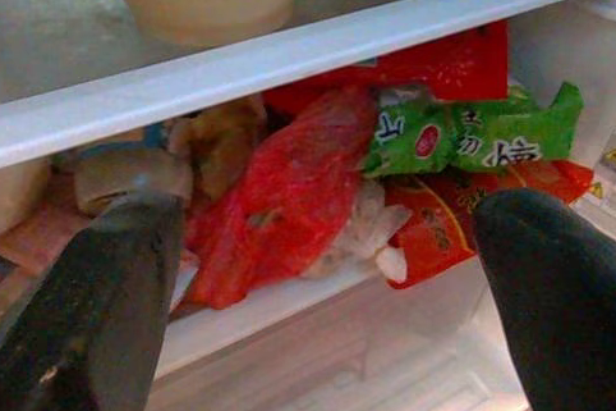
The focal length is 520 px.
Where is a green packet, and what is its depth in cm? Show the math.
Position in the image: (422, 136)
Edges: (468, 102), (477, 171)
Size in pixels = √((477 − 468)² + (171 − 102)²) = 70 px
Actual size ≈ 4.9 cm
Distance = focal length × actual size / size in pixels = 520 × 4.9 / 70 = 36.4 cm
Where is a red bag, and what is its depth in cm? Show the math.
Position in the image: (285, 211)
Edges: (196, 302), (376, 106)
Size in pixels = √((376 − 196)² + (302 − 106)²) = 266 px
Actual size ≈ 17.5 cm
Distance = focal length × actual size / size in pixels = 520 × 17.5 / 266 = 34.2 cm
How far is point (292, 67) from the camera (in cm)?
21.5
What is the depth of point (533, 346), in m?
0.082
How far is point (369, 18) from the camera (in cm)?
24.4
